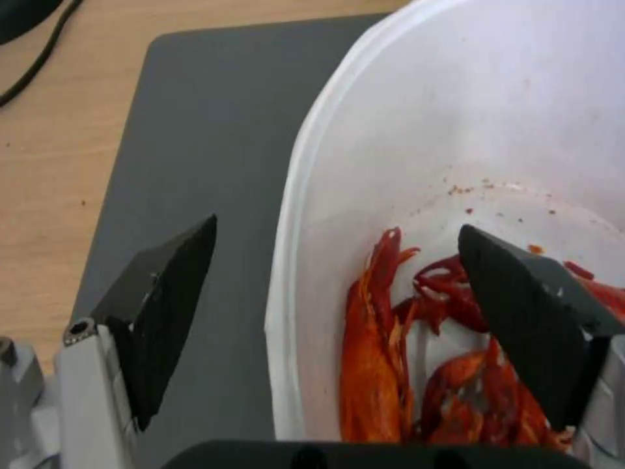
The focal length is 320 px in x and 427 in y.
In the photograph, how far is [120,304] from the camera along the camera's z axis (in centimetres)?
8.2

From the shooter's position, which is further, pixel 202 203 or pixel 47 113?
pixel 47 113

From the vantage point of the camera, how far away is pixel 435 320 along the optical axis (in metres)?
0.157

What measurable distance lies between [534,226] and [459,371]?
0.285ft

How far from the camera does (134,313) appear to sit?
0.080m

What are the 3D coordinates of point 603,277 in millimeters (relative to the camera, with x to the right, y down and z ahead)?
(149, 15, 159)

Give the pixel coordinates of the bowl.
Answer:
[456,129]

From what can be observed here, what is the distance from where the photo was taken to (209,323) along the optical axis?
7.01 inches

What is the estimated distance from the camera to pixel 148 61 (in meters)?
0.278

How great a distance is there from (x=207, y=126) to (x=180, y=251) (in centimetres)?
15.8

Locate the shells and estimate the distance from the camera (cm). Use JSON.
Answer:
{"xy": [391, 364], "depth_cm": 12.8}

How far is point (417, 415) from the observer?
14.5 centimetres

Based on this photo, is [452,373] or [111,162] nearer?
[452,373]

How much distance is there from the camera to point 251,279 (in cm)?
18.8

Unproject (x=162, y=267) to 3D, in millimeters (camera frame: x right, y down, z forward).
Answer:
(-44, 7, 93)

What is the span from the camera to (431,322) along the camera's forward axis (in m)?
0.157

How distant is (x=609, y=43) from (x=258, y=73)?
0.707 ft

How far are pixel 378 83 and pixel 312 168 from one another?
5.0 centimetres

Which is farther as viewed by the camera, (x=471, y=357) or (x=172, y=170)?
(x=172, y=170)
